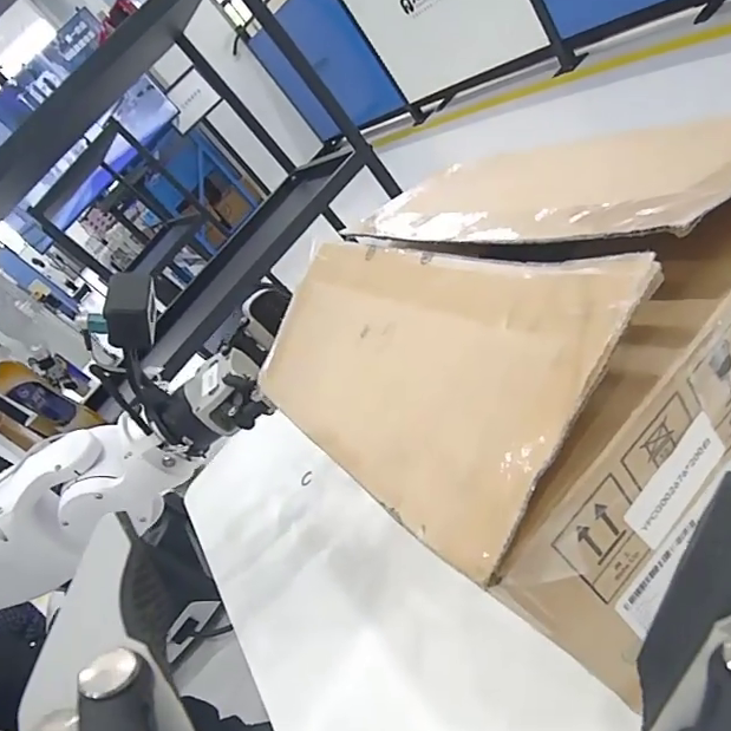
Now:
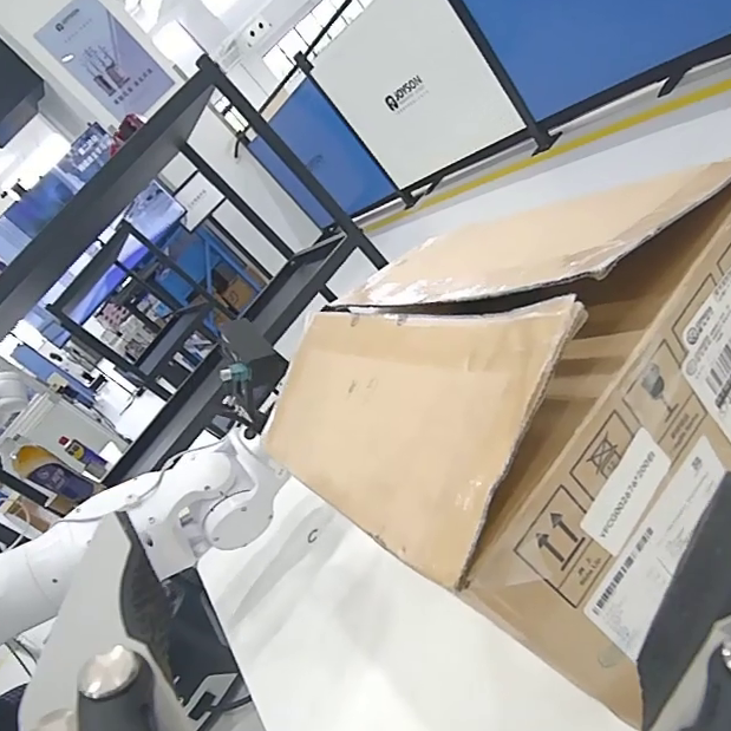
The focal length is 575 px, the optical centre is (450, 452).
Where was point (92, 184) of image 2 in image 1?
[79, 75]
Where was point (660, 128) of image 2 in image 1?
[696, 58]
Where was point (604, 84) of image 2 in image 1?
[636, 5]
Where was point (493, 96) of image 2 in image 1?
[517, 6]
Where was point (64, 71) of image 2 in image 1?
out of view
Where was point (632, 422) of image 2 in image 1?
[693, 405]
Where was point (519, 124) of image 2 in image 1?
[543, 40]
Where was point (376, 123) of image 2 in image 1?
[387, 27]
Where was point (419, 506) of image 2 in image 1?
[443, 481]
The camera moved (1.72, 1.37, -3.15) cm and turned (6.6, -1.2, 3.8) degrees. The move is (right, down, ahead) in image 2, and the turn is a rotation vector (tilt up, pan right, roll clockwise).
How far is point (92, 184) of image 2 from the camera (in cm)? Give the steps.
Match in image 1: (79, 75)
Lens distortion: too large to triangulate
Depth: about 83.9 cm
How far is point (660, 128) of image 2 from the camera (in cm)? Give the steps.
Match in image 1: (696, 58)
Lens distortion: too large to triangulate
Depth: about 226.5 cm
